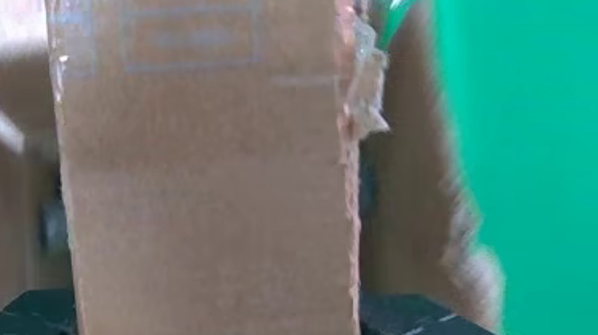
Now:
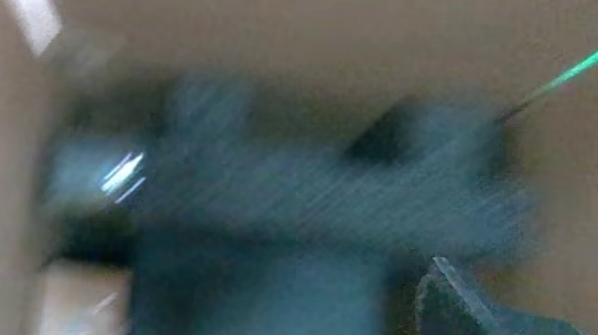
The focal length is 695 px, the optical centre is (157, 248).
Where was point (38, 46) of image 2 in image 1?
[16, 147]
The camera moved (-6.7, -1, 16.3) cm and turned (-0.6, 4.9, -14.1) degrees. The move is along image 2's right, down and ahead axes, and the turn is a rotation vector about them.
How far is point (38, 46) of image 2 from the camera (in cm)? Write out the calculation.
Match in image 1: (16, 147)
Lens distortion: small
Corrected for the turn = (16, 147) rotated by (0.6, -4.9, 14.1) degrees = (-16, 98)
Shift in x = -16 - 38 = -54 px
Pixels from centre = -16 - 157 = -173 px
Depth = (focal length * move right - pixels from centre * move ahead) / shift = (695 * (-6.7) - (-173) * 16.3) / (-54) = (-4656.5 - (-2819.9)) / (-54) = -1836.6 / (-54) = 34.0 cm
